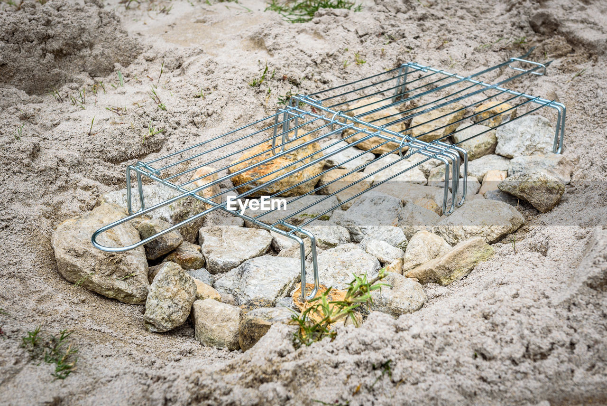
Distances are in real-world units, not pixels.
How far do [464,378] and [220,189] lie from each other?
6.24 feet

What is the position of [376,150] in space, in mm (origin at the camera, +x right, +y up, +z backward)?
(511, 367, -3344)

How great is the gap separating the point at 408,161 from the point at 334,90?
858 millimetres

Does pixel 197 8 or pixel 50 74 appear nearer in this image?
pixel 50 74

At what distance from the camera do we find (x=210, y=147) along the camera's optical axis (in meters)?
3.10

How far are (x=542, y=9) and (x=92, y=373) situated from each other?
4.30 m

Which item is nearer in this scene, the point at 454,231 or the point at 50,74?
the point at 454,231

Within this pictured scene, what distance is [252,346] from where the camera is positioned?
68.6 inches

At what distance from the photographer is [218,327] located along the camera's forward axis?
6.11ft

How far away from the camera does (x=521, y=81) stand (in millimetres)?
3795

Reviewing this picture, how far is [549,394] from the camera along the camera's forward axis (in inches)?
52.0

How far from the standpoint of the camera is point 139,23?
398 cm

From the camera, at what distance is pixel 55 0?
3568 millimetres

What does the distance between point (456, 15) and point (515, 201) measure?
88.9 inches

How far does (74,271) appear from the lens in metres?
2.04

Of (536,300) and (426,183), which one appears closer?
(536,300)

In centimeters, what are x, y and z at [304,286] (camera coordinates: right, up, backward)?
(0, -34, -192)

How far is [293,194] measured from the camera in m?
2.93

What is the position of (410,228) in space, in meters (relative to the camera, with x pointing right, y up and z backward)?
(0.57, -0.14, -2.51)

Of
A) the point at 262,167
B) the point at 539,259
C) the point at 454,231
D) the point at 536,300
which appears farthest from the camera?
the point at 262,167

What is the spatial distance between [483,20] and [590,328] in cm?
348

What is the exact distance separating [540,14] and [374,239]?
288 cm

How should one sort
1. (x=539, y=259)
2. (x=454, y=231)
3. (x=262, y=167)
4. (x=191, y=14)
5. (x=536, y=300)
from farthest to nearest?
(x=191, y=14)
(x=262, y=167)
(x=454, y=231)
(x=539, y=259)
(x=536, y=300)
